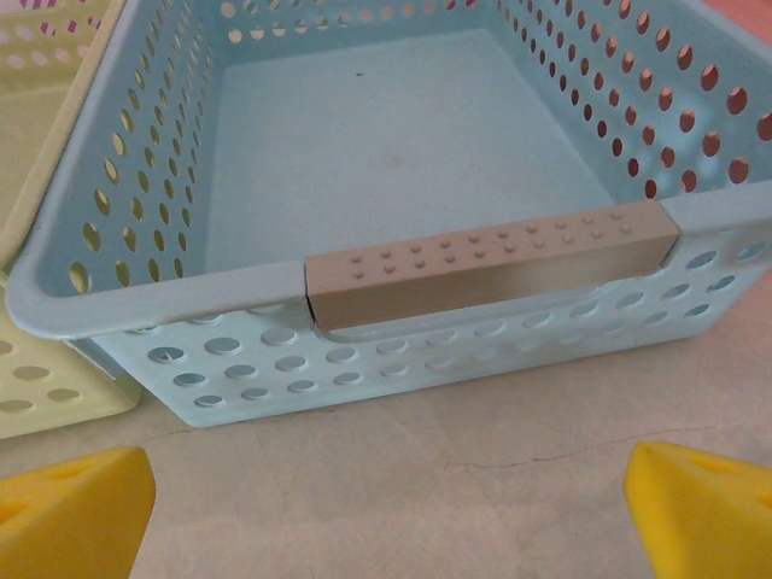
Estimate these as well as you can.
[request] Would you say the yellow-green perforated plastic basket at x=52, y=389 is to the right of my fingertips? Return JSON.
[reply] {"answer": false}
[request] vertically in the picture, does the blue basket at x=253, y=138 go down or up to reach the yellow-green perforated plastic basket at x=52, y=389? Return JSON.
[reply] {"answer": "down"}
[request] In which horizontal direction in the image should the gripper be moved to line up with the blue basket at x=253, y=138? Return JSON.
[reply] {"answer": "left"}
[request] Assess: does a 40 cm forward motion of the gripper leave the fingertips short of the blue basket at x=253, y=138? Return JSON.
[reply] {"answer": false}
[request] Relative to where the yellow-green perforated plastic basket at x=52, y=389 is, is the blue basket at x=253, y=138 closer to the lens or farther from it? Return JSON.
[reply] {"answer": "farther"}
